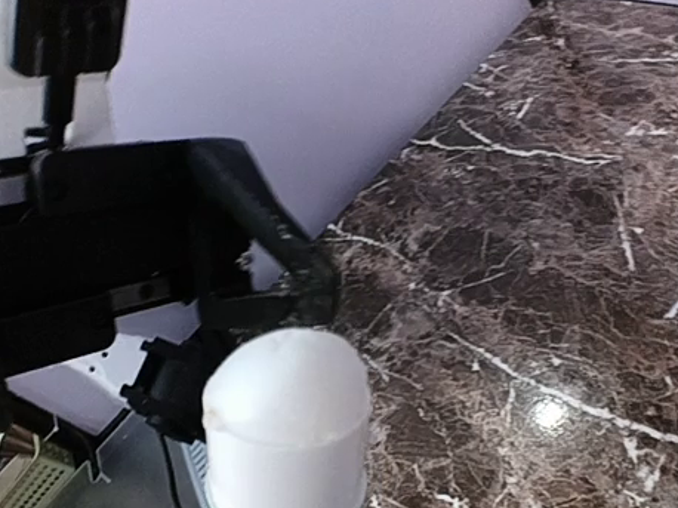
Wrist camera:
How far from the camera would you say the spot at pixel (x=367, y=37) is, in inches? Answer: 25 in
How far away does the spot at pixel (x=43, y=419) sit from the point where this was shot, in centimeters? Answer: 61 cm
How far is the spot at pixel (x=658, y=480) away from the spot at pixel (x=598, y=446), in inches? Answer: 2 in
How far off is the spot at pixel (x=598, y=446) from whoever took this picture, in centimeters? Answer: 32 cm
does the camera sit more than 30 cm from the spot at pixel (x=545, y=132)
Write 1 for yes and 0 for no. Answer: 1
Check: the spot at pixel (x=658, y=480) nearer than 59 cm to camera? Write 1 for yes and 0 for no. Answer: 1
